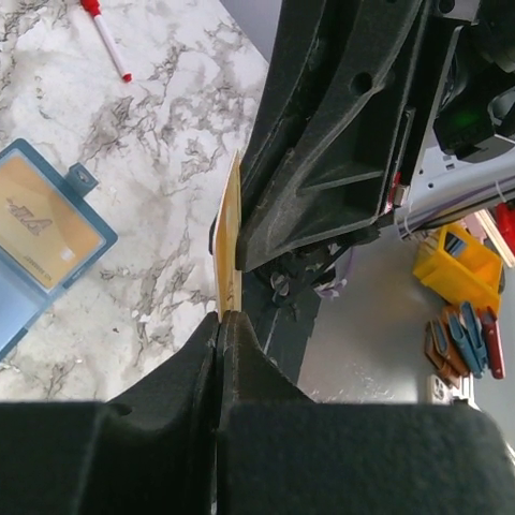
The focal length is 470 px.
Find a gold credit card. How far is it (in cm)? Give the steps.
Pixel: (15, 206)
Edge pixels: (2, 248), (59, 193)
Apparent size = sqrt((59 - 2)^2 + (248 - 193)^2) = 79 px
True size: about 5.6 cm
Distance from the camera = focal length * true size / apparent size = 470 * 5.6 / 79 = 33.3 cm
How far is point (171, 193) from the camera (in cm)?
48.3
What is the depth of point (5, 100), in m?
0.38
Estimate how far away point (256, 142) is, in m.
0.18
